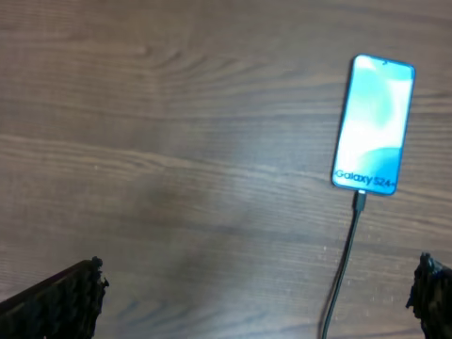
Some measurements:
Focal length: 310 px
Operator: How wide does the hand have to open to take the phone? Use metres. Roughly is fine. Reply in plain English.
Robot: Something like 0.07 meters.
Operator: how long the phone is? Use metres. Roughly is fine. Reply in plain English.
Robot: Roughly 0.16 meters at its longest.
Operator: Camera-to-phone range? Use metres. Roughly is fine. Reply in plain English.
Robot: The depth is 0.36 meters.
